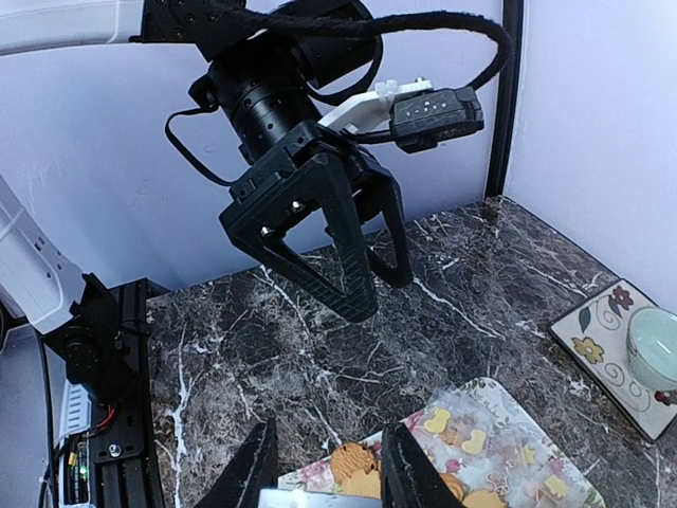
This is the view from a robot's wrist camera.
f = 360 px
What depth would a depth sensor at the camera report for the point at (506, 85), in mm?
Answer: 598 millimeters.
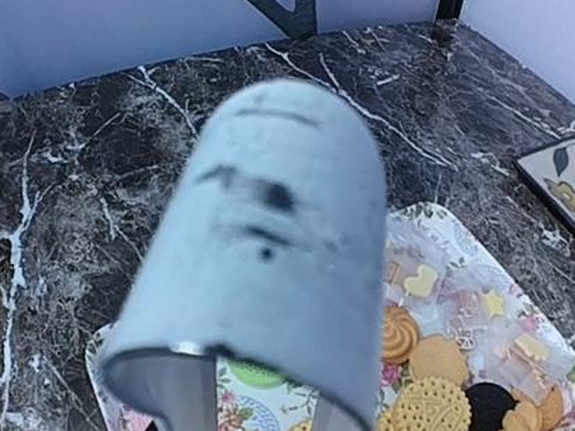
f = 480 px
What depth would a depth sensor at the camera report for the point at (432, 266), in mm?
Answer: 344 millimeters.
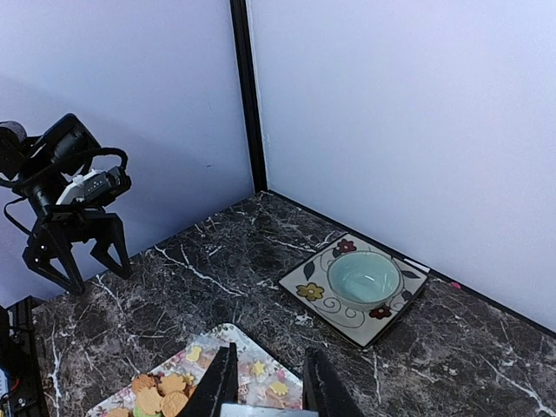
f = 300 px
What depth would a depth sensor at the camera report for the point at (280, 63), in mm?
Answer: 652 millimeters.
